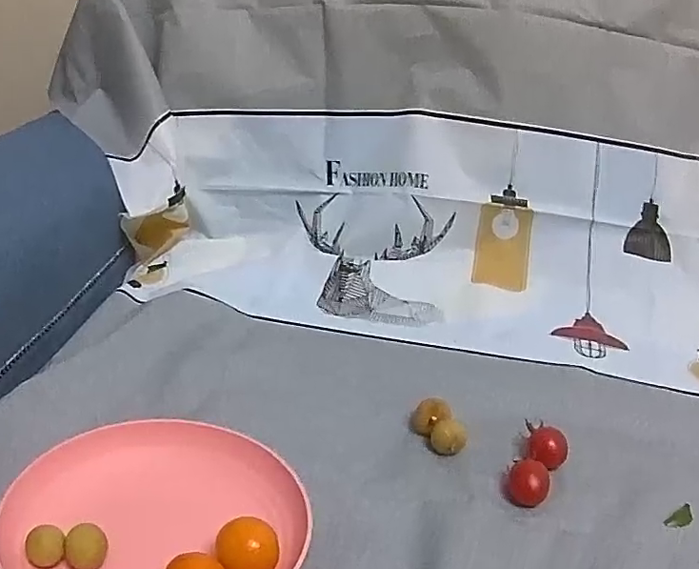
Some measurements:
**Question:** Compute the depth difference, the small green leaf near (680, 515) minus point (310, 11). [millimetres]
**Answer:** around -291 millimeters

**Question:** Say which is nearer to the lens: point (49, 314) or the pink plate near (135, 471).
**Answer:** the pink plate near (135, 471)

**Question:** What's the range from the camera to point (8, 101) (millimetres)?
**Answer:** around 1069 millimeters

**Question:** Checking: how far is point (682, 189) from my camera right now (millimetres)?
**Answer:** around 754 millimeters

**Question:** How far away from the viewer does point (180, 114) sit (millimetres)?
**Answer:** around 788 millimeters

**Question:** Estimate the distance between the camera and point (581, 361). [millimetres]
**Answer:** around 655 millimeters

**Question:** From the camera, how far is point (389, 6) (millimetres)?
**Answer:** around 752 millimeters

